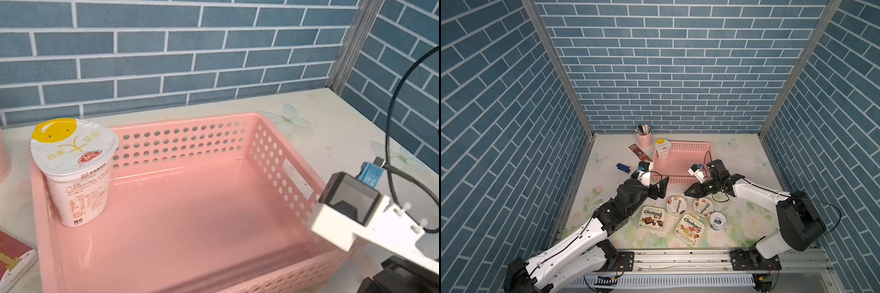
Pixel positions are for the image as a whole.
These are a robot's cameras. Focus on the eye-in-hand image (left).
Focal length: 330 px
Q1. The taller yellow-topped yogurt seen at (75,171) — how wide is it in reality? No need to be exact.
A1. 3in

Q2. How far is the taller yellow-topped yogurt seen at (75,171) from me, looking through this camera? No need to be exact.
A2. 13in

